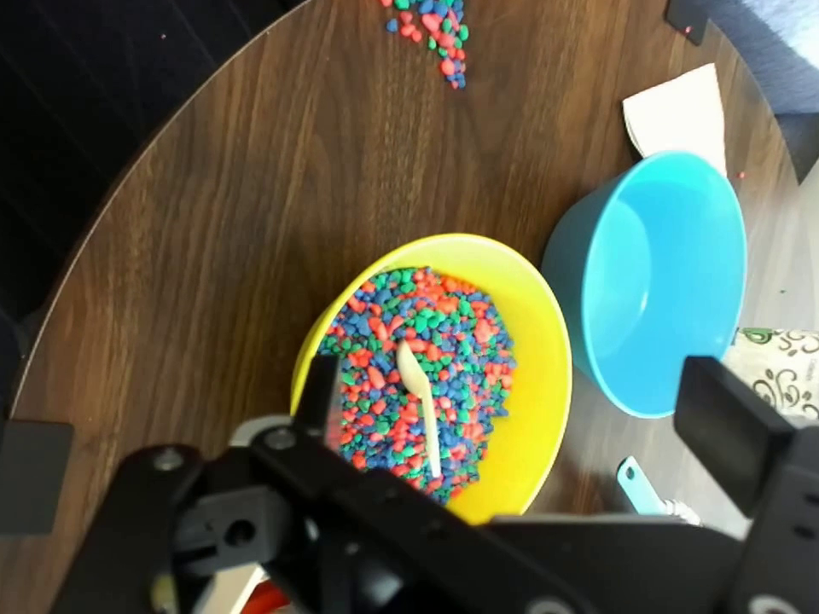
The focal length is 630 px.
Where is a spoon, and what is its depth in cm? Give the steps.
Pixel: (414, 378)
Edges: (402, 340), (440, 459)
Span in pixels = √((440 - 402)² + (459 - 340)²) = 125 px
Real span ≈ 6.3 cm
Distance = focal length · real span / span in pixels = 630 · 6.3 / 125 = 31.8 cm
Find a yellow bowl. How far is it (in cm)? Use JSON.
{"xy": [474, 258], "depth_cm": 32.5}
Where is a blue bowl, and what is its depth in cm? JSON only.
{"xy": [645, 250], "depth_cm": 47.7}
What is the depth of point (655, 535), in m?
0.093
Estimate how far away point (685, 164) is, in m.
0.401
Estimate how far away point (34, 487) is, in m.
0.274
